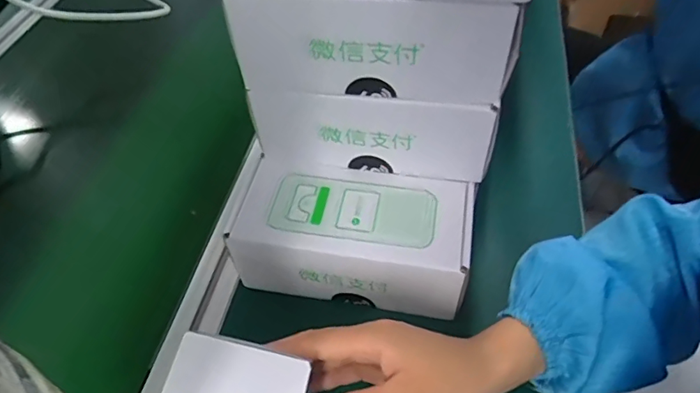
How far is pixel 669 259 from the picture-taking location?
0.350m

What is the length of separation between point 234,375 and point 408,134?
0.207m

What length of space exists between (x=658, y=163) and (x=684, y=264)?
0.566m

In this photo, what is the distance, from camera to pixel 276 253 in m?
0.379

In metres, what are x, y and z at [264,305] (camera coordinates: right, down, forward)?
(-0.076, 0.097, 0.448)

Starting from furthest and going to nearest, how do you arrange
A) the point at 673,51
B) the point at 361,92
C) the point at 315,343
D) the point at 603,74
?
1. the point at 603,74
2. the point at 673,51
3. the point at 361,92
4. the point at 315,343

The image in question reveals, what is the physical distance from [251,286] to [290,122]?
14.8 centimetres

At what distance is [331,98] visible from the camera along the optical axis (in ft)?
1.197

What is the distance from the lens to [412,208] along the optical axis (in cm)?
39.0

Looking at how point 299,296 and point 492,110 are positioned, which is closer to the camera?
point 492,110

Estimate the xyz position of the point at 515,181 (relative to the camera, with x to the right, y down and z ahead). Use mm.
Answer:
(300, -27, 912)

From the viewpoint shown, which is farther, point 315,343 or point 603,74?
point 603,74

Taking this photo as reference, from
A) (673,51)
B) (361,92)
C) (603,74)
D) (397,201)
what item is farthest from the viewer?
(603,74)

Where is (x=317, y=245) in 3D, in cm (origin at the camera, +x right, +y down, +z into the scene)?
(-2.4, 3.7, 37.1)

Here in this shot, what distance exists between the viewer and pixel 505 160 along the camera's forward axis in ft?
3.037

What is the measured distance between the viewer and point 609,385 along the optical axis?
0.349m

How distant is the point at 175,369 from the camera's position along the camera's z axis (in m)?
0.271

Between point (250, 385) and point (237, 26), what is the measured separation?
224 mm

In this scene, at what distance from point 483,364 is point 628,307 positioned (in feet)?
0.365

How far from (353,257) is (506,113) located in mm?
745

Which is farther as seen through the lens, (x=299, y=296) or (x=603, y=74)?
(x=603, y=74)

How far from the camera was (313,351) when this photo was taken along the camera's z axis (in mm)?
313

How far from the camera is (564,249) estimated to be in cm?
36.1
